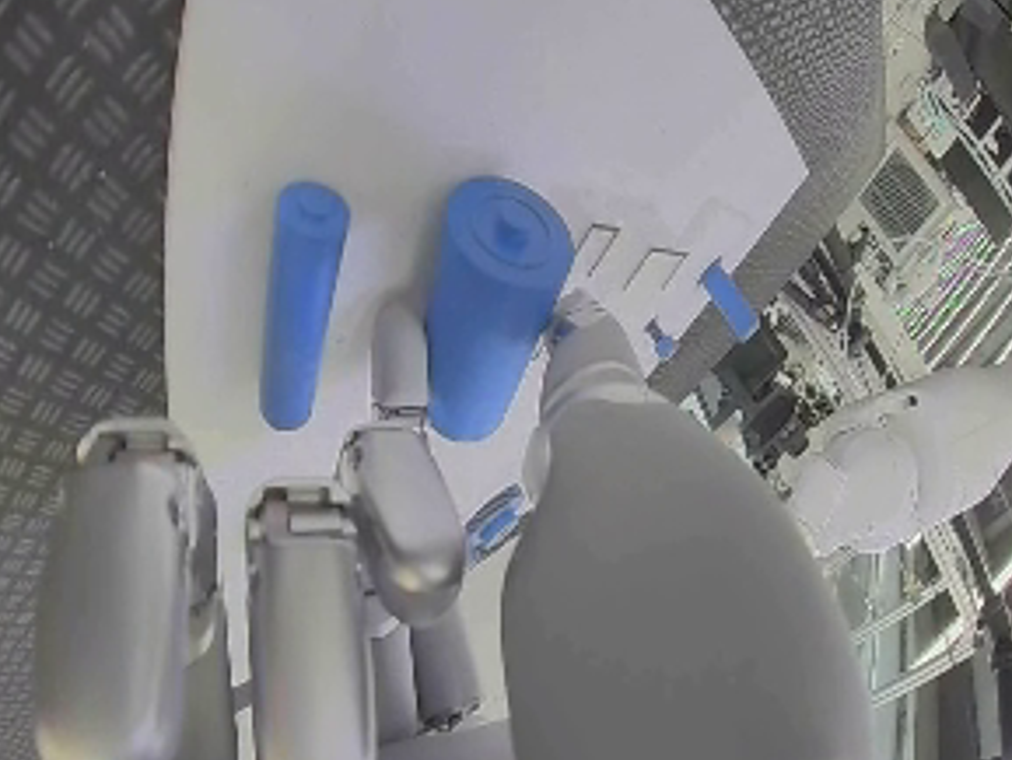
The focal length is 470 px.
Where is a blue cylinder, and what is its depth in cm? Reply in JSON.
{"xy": [309, 222], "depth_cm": 7.6}
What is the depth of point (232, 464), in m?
0.126
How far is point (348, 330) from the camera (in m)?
0.121
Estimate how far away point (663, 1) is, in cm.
9.9
